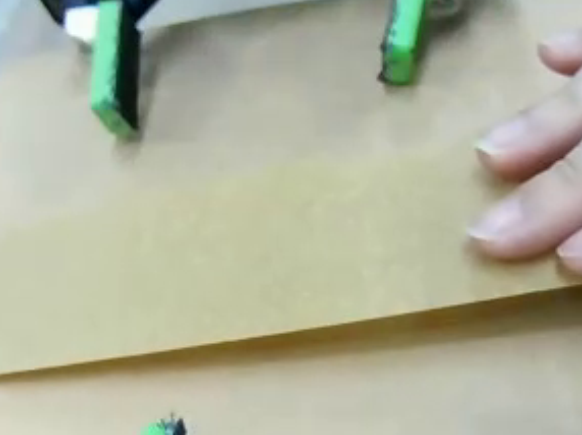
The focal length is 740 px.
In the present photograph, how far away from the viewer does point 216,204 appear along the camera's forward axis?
0.653 ft

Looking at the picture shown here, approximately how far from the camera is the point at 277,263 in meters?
0.182

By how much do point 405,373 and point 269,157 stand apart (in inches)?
3.05

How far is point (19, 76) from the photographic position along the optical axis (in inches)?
10.60

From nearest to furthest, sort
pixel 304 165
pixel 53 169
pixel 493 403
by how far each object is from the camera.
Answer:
pixel 493 403, pixel 304 165, pixel 53 169

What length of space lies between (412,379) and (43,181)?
0.432 ft

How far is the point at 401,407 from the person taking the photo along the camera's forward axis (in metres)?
0.156

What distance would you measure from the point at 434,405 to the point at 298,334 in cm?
3.8

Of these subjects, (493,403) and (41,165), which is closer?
(493,403)

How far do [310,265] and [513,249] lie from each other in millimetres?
49

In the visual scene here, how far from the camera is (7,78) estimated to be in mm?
270

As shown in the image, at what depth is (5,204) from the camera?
22.3cm

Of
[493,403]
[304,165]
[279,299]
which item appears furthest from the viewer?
[304,165]

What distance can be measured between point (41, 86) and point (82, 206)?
0.229ft

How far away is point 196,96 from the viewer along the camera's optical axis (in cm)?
23.3

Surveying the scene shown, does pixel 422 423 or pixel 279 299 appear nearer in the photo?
pixel 422 423

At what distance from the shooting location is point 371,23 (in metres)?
0.238

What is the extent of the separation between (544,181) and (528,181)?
0.019 metres

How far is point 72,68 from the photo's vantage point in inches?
10.37

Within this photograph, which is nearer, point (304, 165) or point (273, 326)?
point (273, 326)

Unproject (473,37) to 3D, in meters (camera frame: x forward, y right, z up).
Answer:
(0.227, 0.057, 0.058)

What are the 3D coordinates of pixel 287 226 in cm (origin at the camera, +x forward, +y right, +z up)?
(18.8, -0.1, -0.2)

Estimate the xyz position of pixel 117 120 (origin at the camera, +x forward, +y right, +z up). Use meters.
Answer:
(0.215, -0.052, 0.029)
